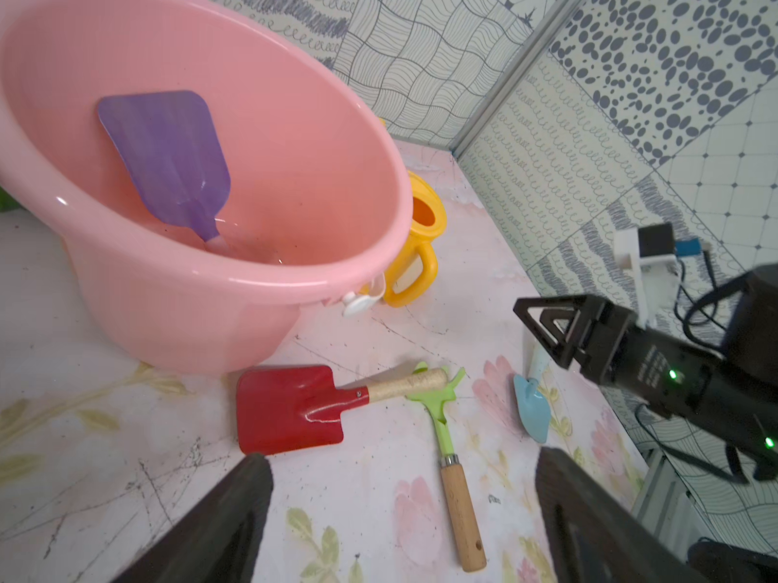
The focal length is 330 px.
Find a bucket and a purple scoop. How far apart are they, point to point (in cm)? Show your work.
Bucket: pixel (210, 47), depth ≈ 23.2 cm
Purple scoop: pixel (158, 126), depth ≈ 23.1 cm
Gap in the image plane ≈ 6.4 cm
Depth gap = 23.2 - 23.1 = 0.1 cm
Distance = √(gap in the image plane² + depth gap²) = √(6.4² + 0.1²) = 6.4 cm
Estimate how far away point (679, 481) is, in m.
0.578
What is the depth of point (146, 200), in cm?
22.8
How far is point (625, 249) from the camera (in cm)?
30.0
